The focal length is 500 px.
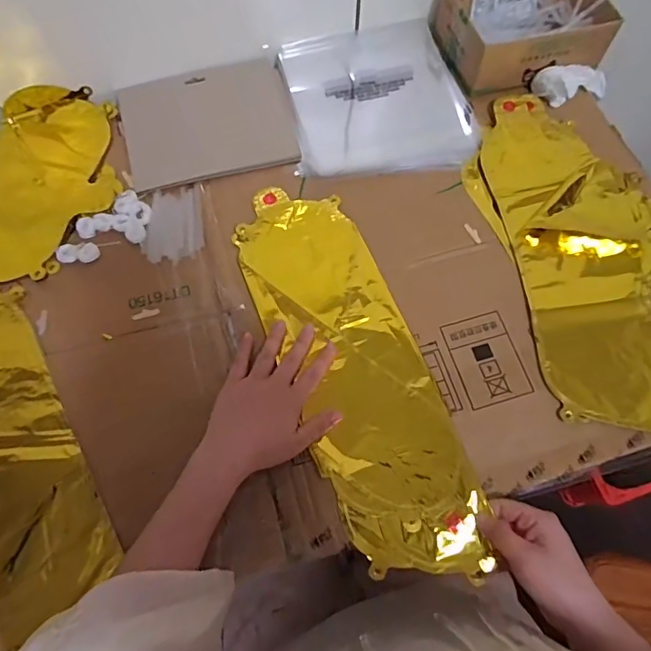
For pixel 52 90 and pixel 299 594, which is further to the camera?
pixel 52 90

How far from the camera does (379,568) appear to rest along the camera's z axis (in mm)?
434

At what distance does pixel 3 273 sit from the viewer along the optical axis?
52.6 cm

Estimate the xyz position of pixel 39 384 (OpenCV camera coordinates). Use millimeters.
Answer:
(-278, 58, 482)

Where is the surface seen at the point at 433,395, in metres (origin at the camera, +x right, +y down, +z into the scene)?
(0.105, 0.069, 0.484)

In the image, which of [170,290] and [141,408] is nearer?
[141,408]

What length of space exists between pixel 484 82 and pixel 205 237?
1.310 feet

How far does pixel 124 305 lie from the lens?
1.703ft

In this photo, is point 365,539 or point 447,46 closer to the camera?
point 365,539

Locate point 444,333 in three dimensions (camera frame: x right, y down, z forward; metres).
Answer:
(0.124, 0.008, 0.514)

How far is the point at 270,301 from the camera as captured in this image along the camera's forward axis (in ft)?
1.694

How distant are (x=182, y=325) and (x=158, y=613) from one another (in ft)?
0.846

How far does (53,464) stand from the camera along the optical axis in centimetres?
45.4

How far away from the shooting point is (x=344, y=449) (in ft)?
1.517

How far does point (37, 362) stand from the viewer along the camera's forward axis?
1.608 ft

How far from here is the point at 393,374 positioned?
1.615ft

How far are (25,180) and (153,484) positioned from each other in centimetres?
39.9

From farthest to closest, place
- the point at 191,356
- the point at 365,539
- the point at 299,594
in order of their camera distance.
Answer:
the point at 299,594 > the point at 191,356 > the point at 365,539

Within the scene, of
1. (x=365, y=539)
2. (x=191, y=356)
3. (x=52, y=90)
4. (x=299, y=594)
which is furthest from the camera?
(x=52, y=90)

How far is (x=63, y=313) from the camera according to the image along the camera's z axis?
51.3cm

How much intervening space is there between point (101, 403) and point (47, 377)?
0.062m

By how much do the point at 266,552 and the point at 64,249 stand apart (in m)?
0.379

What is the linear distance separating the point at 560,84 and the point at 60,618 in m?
0.740
